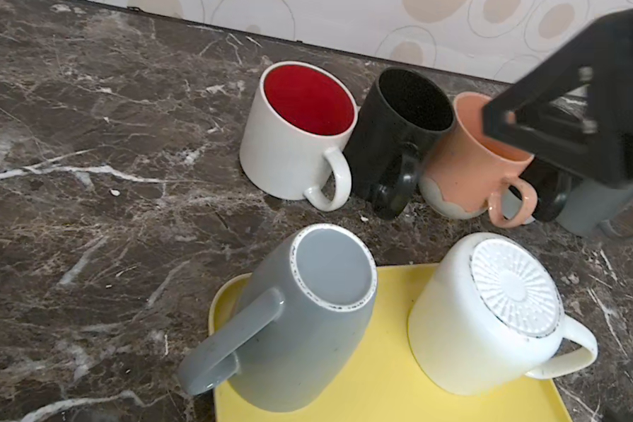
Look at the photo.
Suppose the grey mug at pixel [596, 202] is rotated so it points at the black mug at pixel [412, 93]. Does it then point left or right in the camera's view?
Left
In this photo, which edge of the grey mug at pixel [596, 202] faces toward the white mug at pixel [492, 323]: left or right?
Left
If you ran a tape measure from the lens to each object, which of the white mug at pixel [492, 323] or the grey mug at pixel [596, 202] would give the larger reading?
The grey mug
In a depth map where nearer surfaces are rendered brighter, which of the white mug at pixel [492, 323] or the black mug at pixel [412, 93] would appear brighter?
The white mug
Suppose the left side of the image were blacked out. Would the black mug at pixel [412, 93] be hidden?
No
